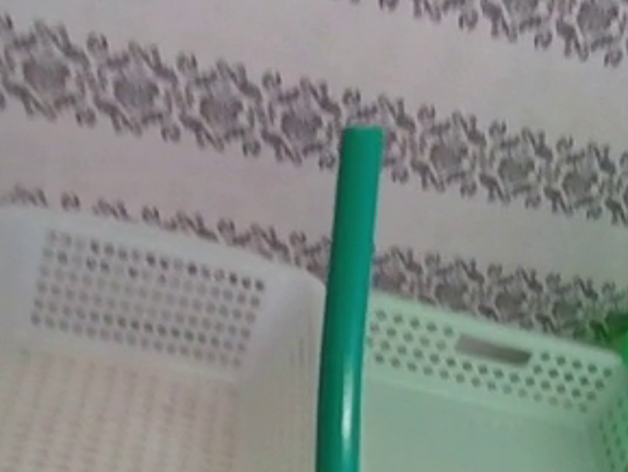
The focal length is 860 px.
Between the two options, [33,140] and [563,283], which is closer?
[33,140]

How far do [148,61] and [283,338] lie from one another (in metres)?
0.228

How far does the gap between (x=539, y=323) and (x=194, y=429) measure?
0.348 metres

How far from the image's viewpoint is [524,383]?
29.01 inches

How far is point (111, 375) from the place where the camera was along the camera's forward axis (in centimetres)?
64.6

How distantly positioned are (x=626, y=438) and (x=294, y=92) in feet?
1.285

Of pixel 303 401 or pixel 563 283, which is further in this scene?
pixel 563 283

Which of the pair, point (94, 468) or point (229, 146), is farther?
point (229, 146)

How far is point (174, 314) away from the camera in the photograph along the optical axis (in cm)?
65.3

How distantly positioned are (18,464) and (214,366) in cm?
16.7

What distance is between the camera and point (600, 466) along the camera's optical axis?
721 mm

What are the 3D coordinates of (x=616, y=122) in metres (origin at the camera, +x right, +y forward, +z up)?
(0.235, 0.663, 0.088)

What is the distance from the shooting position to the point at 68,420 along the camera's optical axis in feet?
1.977

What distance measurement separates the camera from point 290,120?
62.3 cm

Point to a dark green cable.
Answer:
[348, 375]

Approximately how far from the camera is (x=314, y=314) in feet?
2.065

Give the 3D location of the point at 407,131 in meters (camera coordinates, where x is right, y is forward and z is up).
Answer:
(0.070, 0.642, 0.078)

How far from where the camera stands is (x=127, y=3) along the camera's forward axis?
1.814 feet
